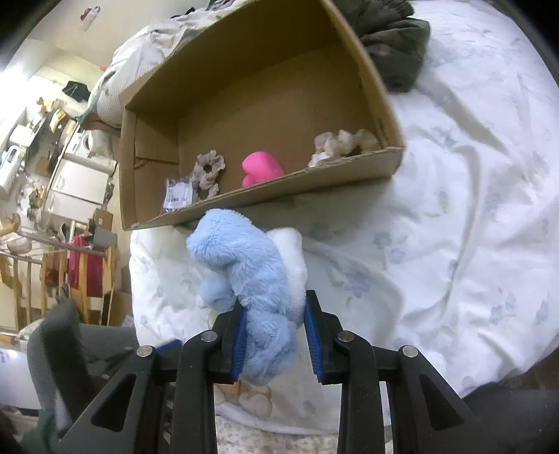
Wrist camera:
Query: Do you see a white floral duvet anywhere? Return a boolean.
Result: True
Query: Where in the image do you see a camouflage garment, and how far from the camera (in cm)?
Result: No camouflage garment visible.
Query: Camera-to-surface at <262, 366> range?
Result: 9.2 cm.
